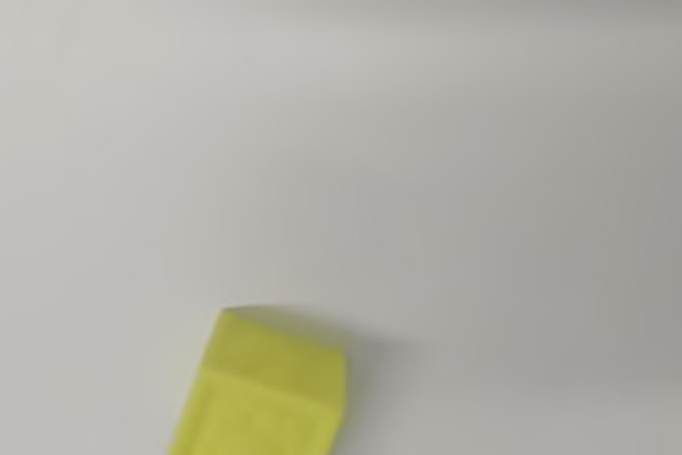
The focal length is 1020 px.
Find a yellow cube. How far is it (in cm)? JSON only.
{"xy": [260, 423], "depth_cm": 36.6}
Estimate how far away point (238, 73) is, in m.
0.386
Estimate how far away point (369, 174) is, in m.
0.396
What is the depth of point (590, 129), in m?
0.393
